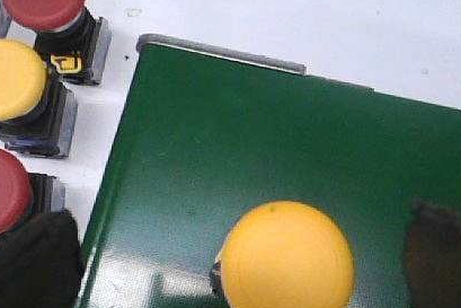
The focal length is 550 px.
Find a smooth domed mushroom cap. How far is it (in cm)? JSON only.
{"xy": [285, 269], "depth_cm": 15.8}
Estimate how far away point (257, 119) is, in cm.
24.7
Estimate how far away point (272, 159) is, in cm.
24.2
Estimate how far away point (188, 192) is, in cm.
23.6
